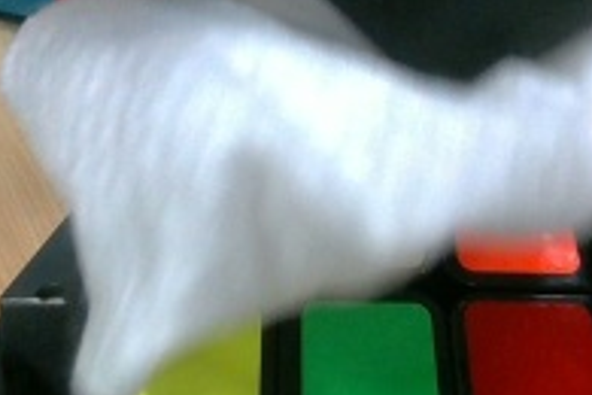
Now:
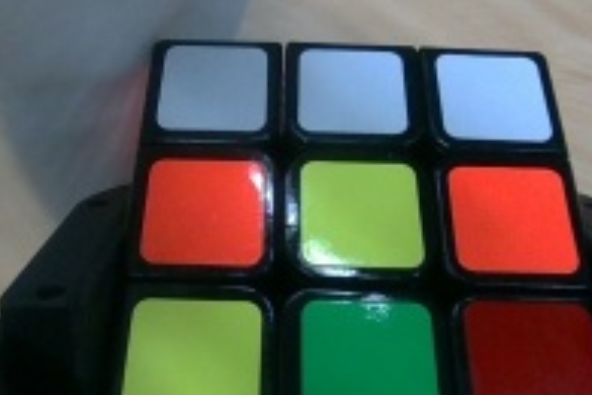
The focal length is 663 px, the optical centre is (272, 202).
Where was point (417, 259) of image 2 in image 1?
moved
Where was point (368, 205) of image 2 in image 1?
out of view
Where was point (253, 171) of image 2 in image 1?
hidden
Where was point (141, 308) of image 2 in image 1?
moved
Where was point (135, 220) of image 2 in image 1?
on the gripper
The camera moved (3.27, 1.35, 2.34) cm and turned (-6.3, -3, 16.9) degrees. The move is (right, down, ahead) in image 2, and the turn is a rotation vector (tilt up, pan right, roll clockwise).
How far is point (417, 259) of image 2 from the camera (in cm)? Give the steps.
Same point in image 1: it moved, so can't triangulate
Depth ≈ 8.2 cm
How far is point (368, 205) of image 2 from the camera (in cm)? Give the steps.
Same point in image 1: out of view, so can't triangulate
Depth ≈ 8.5 cm
